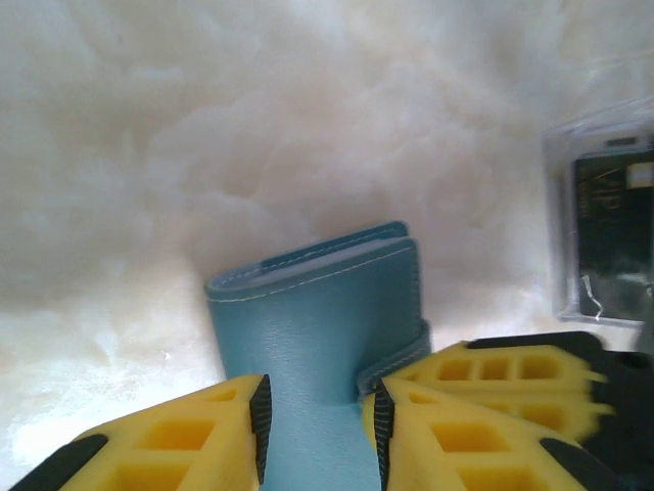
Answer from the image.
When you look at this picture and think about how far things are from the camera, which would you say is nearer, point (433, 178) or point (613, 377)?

Point (613, 377).

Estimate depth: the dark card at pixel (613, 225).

0.190 m.

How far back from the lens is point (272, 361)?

0.122 m.

